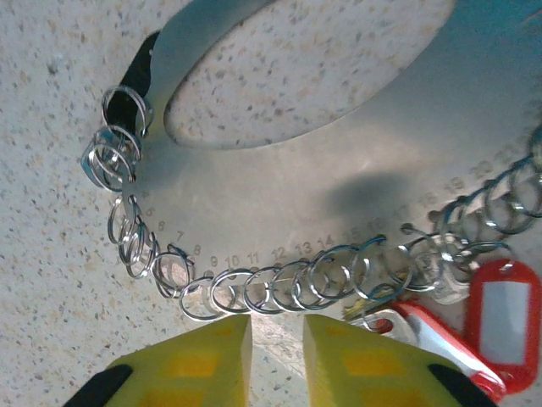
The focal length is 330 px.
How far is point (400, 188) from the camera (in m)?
0.121
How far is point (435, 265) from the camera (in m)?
0.120
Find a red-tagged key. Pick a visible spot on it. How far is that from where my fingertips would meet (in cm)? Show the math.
Where the fingertips would meet: pixel (277, 330), depth ≈ 9.3 cm
Red-tagged key: pixel (505, 303), depth ≈ 11.4 cm
Ahead = object depth − fingertip depth = 11.4 − 9.3 = 2.1 cm
Right of the fingertips ≈ 8.0 cm
Down from the fingertips ≈ -0.1 cm
Total distance = √(ahead² + right² + down²) = √(2.1² + 8.0² + (-0.1)²) = 8.3 cm
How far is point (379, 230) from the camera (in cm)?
12.4
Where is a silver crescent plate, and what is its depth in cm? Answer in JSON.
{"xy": [450, 123], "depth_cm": 11.5}
